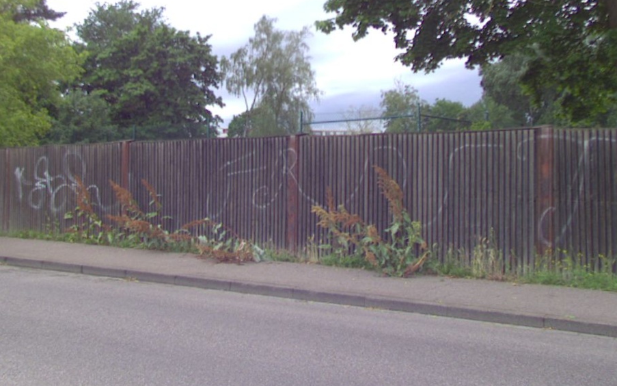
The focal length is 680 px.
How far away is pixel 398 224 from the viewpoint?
10.4 m

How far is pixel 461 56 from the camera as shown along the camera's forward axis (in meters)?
17.9

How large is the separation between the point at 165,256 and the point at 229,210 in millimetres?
1417

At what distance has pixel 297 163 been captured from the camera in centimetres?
1160

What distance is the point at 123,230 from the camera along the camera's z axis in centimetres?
1354

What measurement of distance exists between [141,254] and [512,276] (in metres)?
6.26

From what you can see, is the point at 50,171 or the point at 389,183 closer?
the point at 389,183

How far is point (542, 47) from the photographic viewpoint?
1918cm

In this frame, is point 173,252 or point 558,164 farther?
point 173,252

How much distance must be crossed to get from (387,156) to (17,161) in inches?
365

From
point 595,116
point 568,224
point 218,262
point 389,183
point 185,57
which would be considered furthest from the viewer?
point 185,57

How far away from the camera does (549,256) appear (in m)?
9.67

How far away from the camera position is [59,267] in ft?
36.3

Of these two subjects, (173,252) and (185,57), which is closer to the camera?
(173,252)

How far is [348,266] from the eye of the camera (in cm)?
1067

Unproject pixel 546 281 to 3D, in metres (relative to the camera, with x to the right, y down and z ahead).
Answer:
(3.06, 1.10, 9.37)

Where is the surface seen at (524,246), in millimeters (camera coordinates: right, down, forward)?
(2949, 697, 9894)

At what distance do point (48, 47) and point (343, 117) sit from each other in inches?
389

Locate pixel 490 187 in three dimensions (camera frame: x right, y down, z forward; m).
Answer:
(2.56, -0.09, 10.11)

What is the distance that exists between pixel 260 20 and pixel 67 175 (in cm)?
6654

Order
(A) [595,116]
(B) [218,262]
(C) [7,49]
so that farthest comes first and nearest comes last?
(A) [595,116] → (C) [7,49] → (B) [218,262]

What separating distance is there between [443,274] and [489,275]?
616mm

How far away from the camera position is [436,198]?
10491mm
